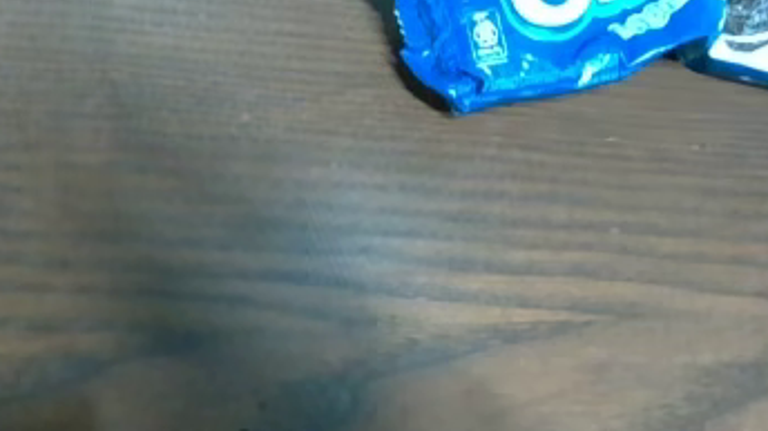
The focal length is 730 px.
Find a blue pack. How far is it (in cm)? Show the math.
Location: (541, 21)
Edge pixels: (400, 28), (724, 15)
Apparent span = sqrt((724 - 400)^2 + (28 - 15)^2) = 324 px
Real span ≈ 10.4 cm
Distance = focal length * real span / apparent span = 730 * 10.4 / 324 = 23.4 cm
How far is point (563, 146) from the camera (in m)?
0.229
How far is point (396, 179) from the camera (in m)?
0.213
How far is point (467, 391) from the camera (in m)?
0.190
